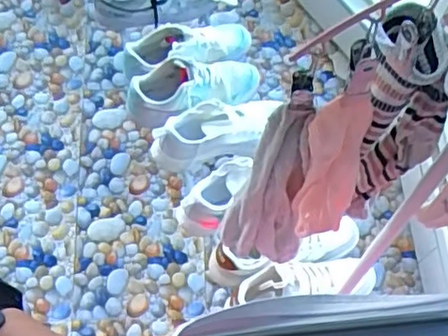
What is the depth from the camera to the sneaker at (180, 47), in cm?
123.0
